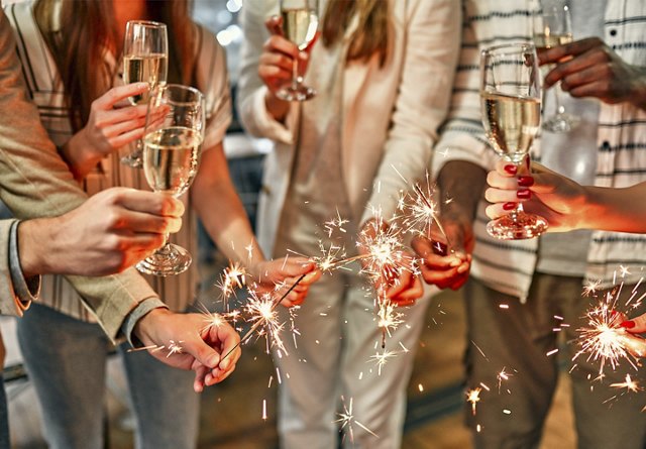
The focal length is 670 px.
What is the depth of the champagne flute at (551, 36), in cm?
108.6
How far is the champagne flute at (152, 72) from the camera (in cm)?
102.1
